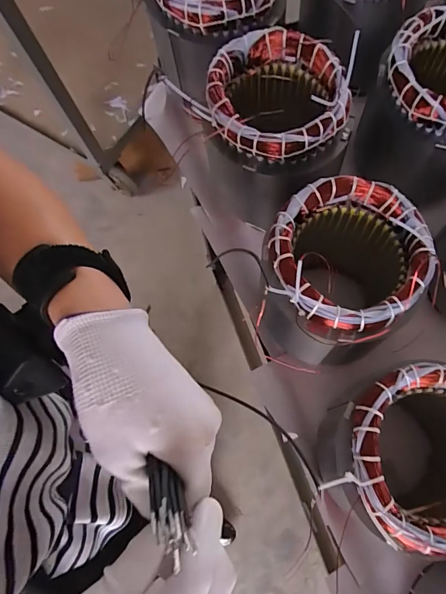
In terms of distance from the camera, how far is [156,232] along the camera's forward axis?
1.50 metres

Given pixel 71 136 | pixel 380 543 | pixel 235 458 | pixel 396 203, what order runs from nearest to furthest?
pixel 396 203 < pixel 380 543 < pixel 235 458 < pixel 71 136

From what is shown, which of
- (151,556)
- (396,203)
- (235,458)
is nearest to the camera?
(151,556)

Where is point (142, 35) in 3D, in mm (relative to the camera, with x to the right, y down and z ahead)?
(-255, -887, 1513)

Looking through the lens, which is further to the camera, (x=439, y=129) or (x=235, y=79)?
(x=235, y=79)

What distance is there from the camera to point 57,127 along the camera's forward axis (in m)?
1.43

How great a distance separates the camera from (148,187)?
5.065ft

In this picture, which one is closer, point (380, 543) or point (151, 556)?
point (151, 556)

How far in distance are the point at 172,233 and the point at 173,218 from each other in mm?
71

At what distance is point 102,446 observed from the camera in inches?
8.00

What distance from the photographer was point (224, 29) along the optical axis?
452 millimetres

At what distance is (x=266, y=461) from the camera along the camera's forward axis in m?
1.20

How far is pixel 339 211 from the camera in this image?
370mm

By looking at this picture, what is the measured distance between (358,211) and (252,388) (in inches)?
40.09

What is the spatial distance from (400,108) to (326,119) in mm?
107

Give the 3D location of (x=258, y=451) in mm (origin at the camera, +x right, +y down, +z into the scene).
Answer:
(123, 522, 1219)

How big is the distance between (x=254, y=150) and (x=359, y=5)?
264 mm

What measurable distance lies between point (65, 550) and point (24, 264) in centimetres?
26.8

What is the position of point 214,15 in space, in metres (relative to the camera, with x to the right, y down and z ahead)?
(-0.001, -0.283, 0.437)

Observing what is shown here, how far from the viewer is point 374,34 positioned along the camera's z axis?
507 mm

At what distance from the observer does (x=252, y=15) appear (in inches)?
17.45

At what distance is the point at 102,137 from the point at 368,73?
3.473ft

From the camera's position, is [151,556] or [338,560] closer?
[151,556]
